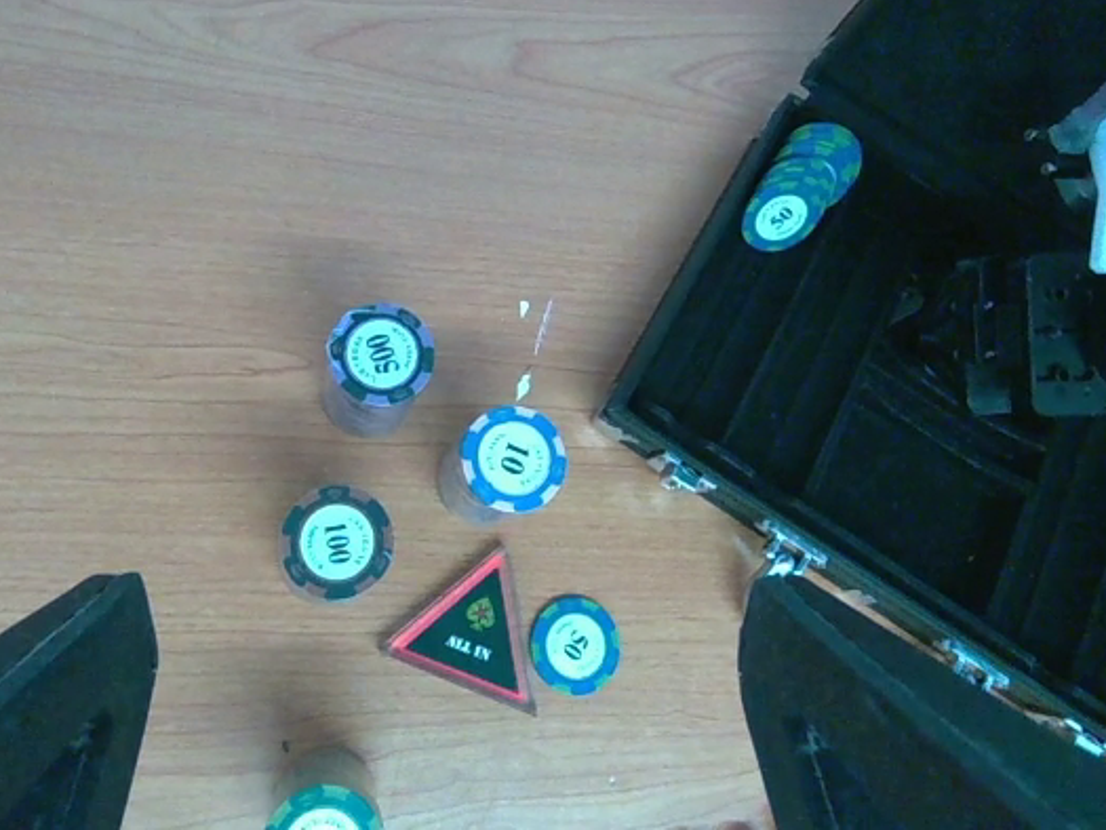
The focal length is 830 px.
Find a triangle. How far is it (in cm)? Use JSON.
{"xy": [462, 639], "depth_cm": 34.7}
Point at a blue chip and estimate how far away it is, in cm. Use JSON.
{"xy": [574, 635], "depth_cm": 35.5}
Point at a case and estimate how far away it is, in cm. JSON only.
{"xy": [921, 460], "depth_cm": 39.9}
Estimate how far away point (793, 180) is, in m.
0.401
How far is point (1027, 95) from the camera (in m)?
0.381
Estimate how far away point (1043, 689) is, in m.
0.352
